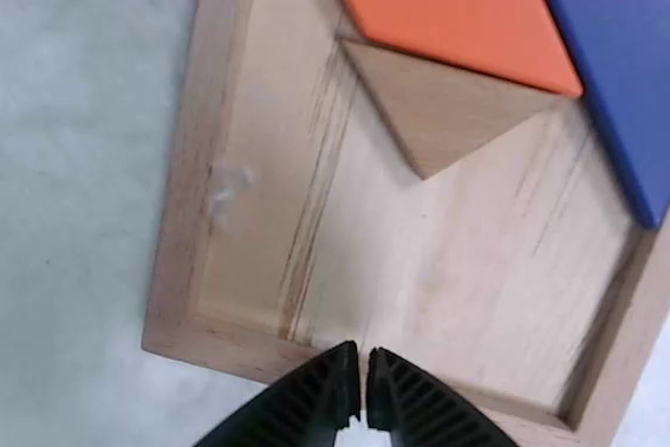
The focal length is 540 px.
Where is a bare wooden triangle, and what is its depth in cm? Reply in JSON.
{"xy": [443, 110], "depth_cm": 12.7}
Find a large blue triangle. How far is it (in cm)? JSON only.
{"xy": [657, 83], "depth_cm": 12.1}
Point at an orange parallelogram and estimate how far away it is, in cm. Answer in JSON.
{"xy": [455, 27], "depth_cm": 12.0}
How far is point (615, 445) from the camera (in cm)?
15.5
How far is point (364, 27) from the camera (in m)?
0.121
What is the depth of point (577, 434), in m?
0.147
